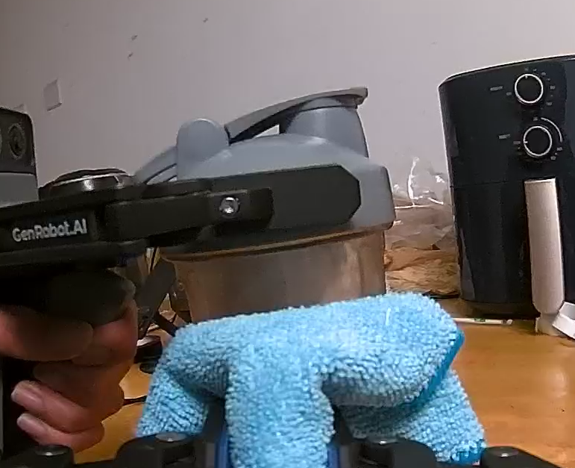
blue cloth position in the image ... <303, 366>
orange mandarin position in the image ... Not in frame.
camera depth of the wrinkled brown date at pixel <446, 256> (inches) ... No wrinkled brown date visible.
